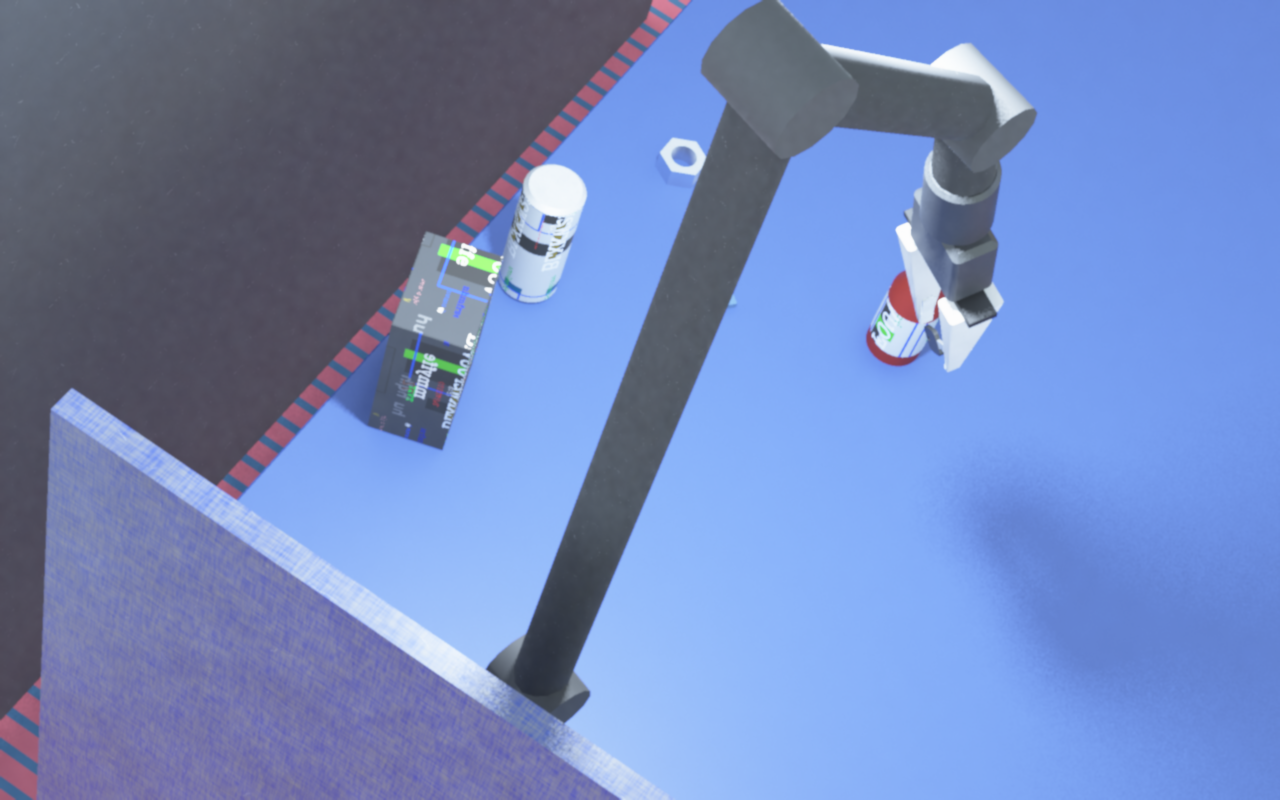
Q: Give the depth of the can at pixel [541, 232] relative to the camera.
A: 6.7 ft
Q: Does the camera see the nut at pixel [684, 154] at a greater distance than the box at pixel [434, 340]? Write 1 for yes and 0 for no.
A: 1
Q: Does the camera see the spot at pixel [890, 161] from a shorter distance than the key at pixel [934, 340]? Write 1 for yes and 0 for no.
A: 0
Q: Say how far the nut at pixel [684, 154] is from the key at pixel [934, 340].
A: 1.8 ft
Q: What's the z-distance of the spot at pixel [506, 655] from the camera?
A: 5.7 ft
Q: What depth would a depth sensor at the camera report for the spot at pixel [567, 204]?
A: 6.7 ft
